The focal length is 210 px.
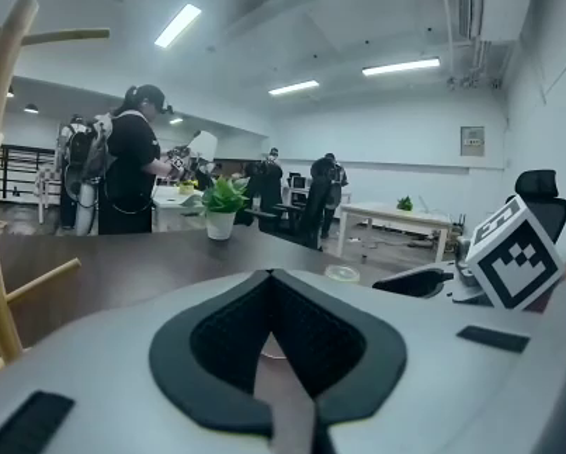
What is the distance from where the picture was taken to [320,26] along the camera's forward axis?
2338mm

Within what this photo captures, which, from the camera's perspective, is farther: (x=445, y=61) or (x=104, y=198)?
(x=445, y=61)

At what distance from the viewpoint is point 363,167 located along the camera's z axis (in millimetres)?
4501

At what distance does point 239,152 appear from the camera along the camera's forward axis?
18.035 feet

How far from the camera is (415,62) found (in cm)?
221.6

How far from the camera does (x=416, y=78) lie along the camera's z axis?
317.8cm

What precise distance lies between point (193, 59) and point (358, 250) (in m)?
4.927

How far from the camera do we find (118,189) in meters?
1.010

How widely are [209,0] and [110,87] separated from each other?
233.2cm

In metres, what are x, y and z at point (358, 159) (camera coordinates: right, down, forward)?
(1.724, -1.442, 4.470)

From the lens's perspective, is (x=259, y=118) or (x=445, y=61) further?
(x=259, y=118)

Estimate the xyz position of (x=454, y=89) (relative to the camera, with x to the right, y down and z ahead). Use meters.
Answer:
(3.481, -2.425, 2.995)

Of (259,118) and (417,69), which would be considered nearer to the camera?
(417,69)

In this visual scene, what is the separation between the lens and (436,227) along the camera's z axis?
5.242 ft

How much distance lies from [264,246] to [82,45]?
4.680 metres

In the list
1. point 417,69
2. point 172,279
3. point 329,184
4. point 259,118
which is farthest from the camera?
point 259,118

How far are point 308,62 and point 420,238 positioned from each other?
4175 millimetres

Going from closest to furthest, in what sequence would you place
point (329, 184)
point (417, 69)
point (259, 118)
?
1. point (329, 184)
2. point (417, 69)
3. point (259, 118)

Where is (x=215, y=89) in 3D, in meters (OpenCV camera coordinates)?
(-1.558, -3.139, 4.046)

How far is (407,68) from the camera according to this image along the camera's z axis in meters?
2.359

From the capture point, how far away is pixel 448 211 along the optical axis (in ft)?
11.994

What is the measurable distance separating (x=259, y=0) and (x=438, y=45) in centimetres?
302.8

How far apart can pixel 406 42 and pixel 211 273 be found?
4.208 m
